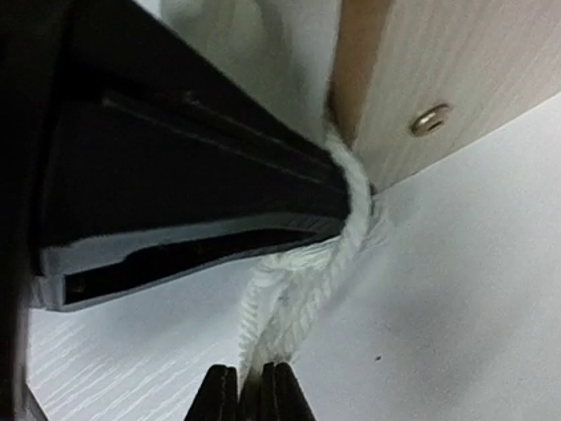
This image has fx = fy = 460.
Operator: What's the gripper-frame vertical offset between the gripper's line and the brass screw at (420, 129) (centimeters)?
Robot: 4.2 cm up
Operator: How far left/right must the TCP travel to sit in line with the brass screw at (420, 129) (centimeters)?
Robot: 4.5 cm right
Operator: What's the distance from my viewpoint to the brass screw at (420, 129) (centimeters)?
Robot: 11.4 cm
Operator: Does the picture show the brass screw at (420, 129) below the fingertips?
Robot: no
